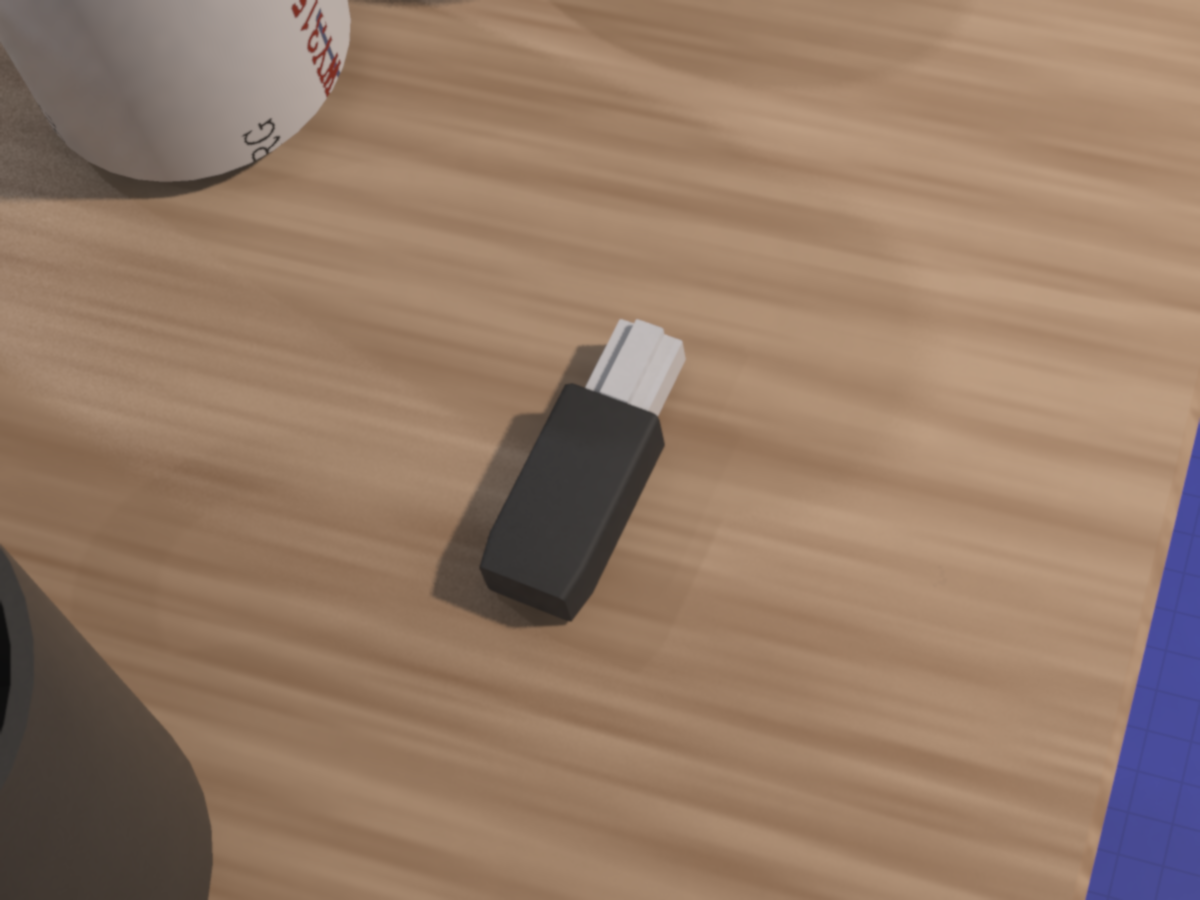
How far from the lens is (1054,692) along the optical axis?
0.38 meters

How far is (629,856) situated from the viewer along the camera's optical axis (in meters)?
0.37

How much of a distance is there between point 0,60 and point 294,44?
72 millimetres

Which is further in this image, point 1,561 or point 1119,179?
point 1119,179

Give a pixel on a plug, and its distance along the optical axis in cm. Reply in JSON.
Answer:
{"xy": [584, 476], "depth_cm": 38.7}

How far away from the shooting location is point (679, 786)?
37.6 centimetres

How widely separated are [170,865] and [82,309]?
11.5cm

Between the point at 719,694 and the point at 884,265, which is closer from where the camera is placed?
the point at 719,694

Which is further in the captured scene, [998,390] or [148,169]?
[148,169]

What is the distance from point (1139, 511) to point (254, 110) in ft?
0.55

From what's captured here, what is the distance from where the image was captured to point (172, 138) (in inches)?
16.36

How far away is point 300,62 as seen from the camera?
16.46 inches

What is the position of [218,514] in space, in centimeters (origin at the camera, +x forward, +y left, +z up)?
(40.6, 6.5, -1.1)

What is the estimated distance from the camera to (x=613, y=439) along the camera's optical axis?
15.34 inches

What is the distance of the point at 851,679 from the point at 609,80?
0.405ft

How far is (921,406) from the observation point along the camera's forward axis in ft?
1.31

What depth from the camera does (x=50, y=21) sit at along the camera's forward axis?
0.39 m

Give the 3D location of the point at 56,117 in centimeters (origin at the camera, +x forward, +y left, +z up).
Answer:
(42.3, 9.7, 5.9)
